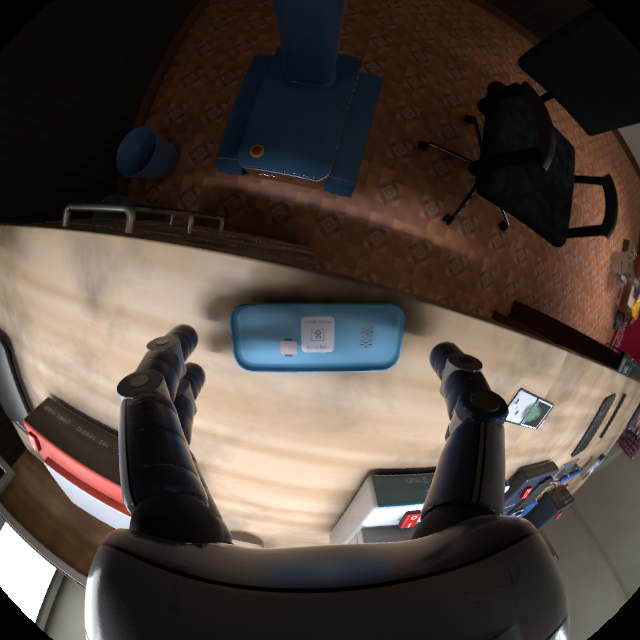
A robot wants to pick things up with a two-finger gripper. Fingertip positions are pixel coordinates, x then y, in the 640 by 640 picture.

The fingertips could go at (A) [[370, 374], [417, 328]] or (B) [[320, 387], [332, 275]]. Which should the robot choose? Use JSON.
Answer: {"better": "B", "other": "slips"}

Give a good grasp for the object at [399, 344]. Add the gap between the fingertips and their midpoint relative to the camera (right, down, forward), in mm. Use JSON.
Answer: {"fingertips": [[316, 382], [319, 282]], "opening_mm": 70, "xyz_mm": [-1, 10, 159]}

